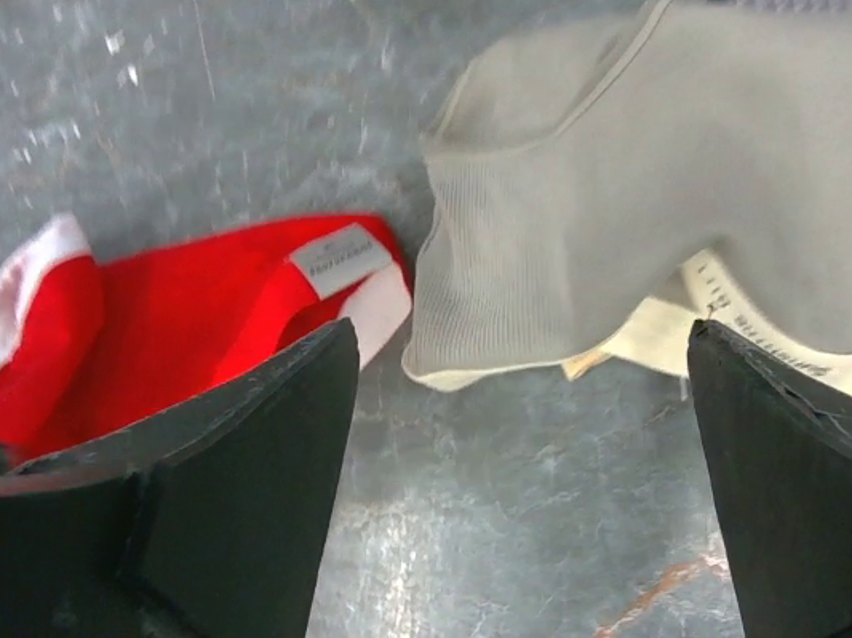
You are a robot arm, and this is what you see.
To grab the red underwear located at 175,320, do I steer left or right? Left.
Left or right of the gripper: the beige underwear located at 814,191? Right.
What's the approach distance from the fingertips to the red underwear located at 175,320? 0.091 m.
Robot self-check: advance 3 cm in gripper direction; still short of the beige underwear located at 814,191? Yep.
